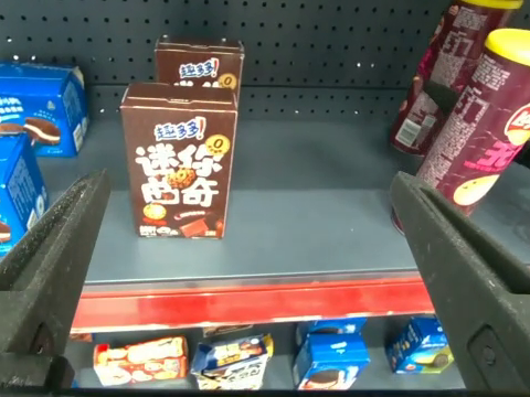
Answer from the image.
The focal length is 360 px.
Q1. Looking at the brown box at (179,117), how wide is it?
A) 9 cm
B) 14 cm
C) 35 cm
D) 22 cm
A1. A

